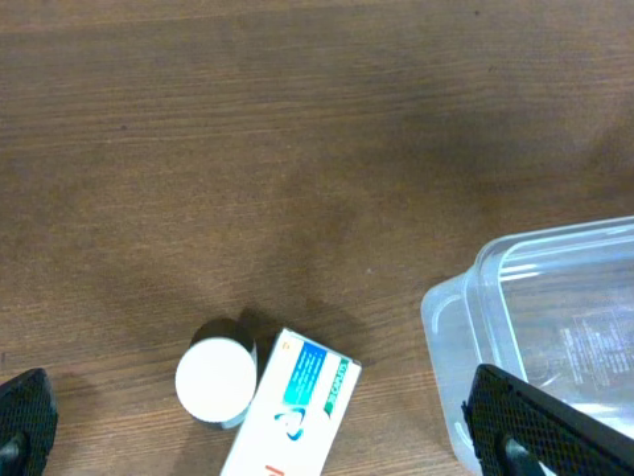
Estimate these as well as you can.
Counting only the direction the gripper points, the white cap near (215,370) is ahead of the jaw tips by 50 mm.
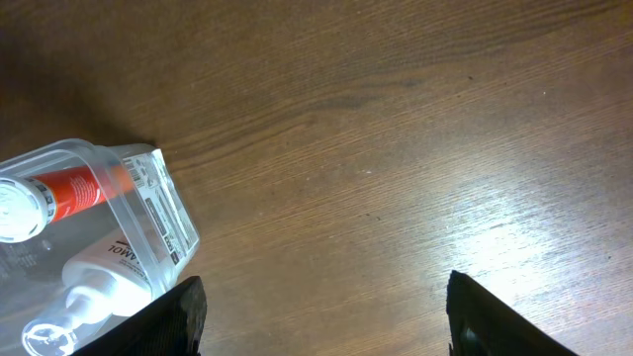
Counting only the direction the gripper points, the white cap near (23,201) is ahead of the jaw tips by 67 mm.
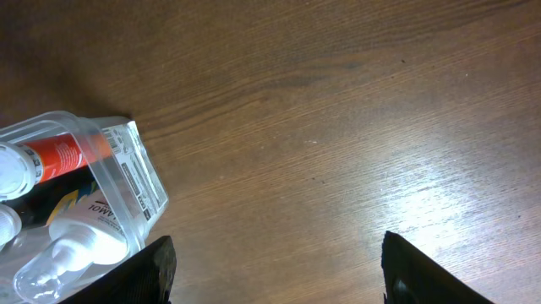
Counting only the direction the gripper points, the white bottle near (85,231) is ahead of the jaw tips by 91 mm.
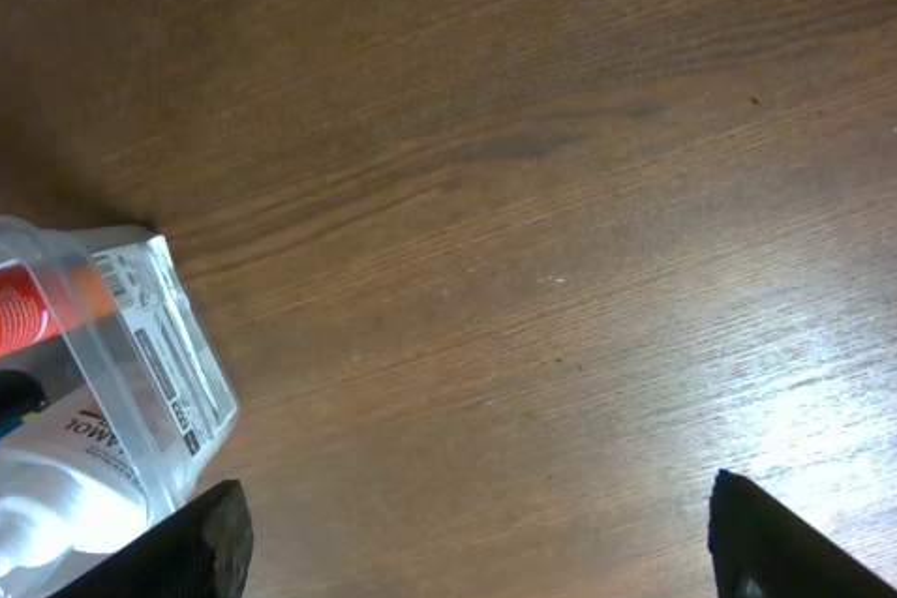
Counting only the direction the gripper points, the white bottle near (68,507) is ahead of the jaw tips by 85 mm.
